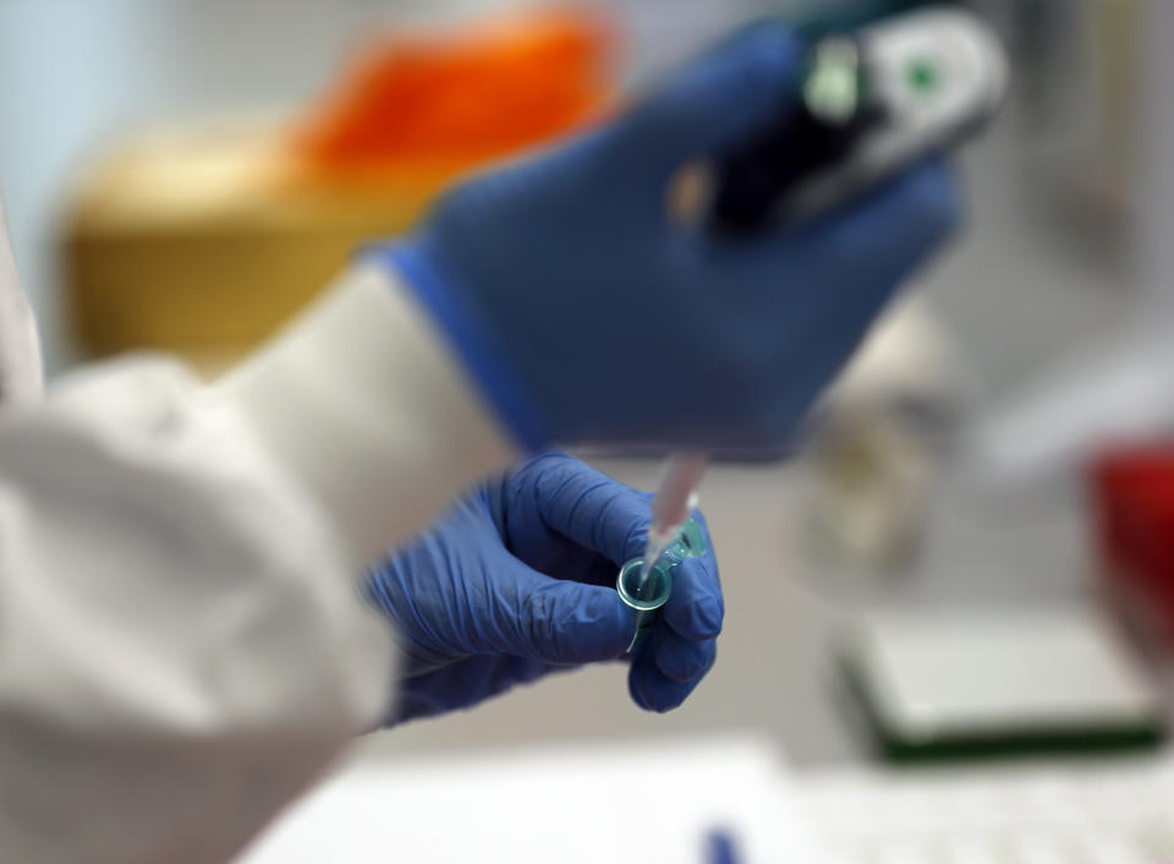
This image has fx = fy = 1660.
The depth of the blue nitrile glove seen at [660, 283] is 14.8 in.
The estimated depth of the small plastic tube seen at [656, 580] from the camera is 15.8 in.
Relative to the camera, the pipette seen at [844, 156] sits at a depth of 15.0 in.
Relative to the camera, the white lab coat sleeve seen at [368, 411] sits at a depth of 15.1 in.
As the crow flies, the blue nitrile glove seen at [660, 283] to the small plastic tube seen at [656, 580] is 2.9 in.
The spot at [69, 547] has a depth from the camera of 14.3 in.
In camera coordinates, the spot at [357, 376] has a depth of 15.2 in.
